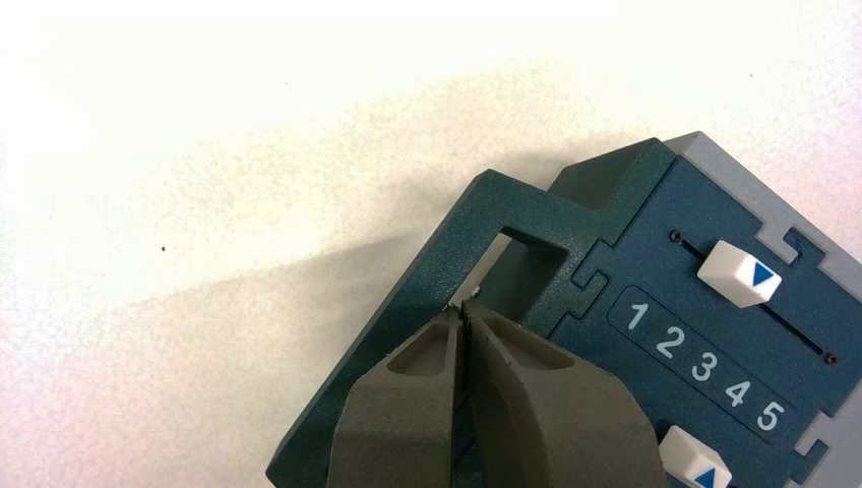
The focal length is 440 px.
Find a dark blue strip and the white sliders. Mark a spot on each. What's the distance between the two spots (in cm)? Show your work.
Dark blue strip: pixel (700, 361), depth ≈ 14.3 cm
White sliders: pixel (739, 272), depth ≈ 12.7 cm
Difference across the image ≈ 3.0 cm
Depth difference = 14.3 - 12.7 = 1.6 cm
Distance = √(difference across the image² + depth difference²) = √(3.0² + 1.6²) = 3.4 cm
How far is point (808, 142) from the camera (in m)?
0.235
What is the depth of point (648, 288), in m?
0.139
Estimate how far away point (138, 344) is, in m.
0.207
